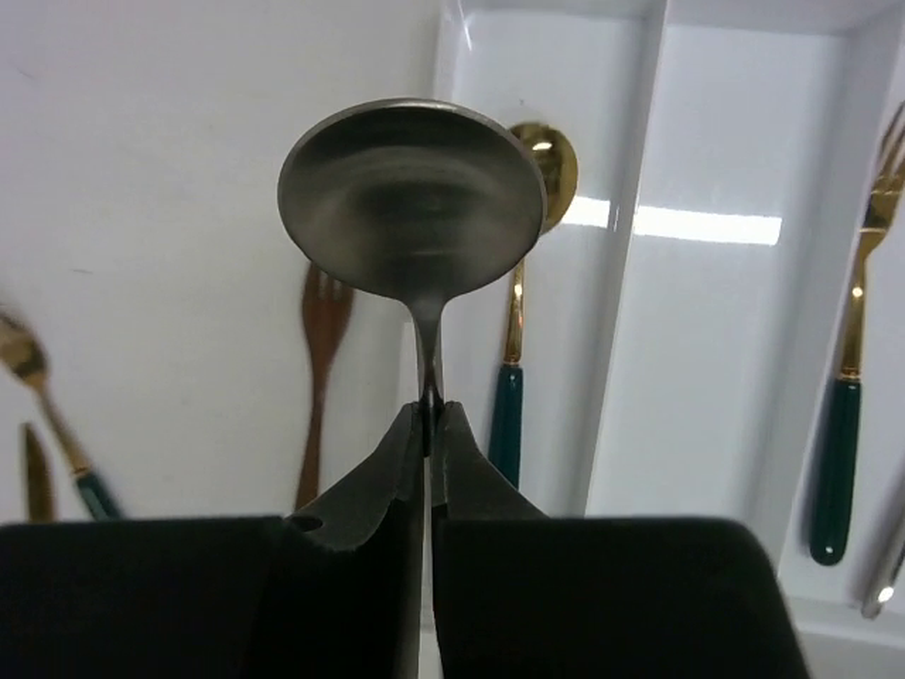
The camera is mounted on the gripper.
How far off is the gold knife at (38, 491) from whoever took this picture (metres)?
Maybe 0.293 metres.
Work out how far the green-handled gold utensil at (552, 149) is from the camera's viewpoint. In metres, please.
Close to 0.218 metres.
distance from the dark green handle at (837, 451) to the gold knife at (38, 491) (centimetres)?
About 38.8 centimetres.
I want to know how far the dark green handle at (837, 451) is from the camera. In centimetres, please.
About 23.2 centimetres.
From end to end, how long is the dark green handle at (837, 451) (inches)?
About 3.2 inches, I think.
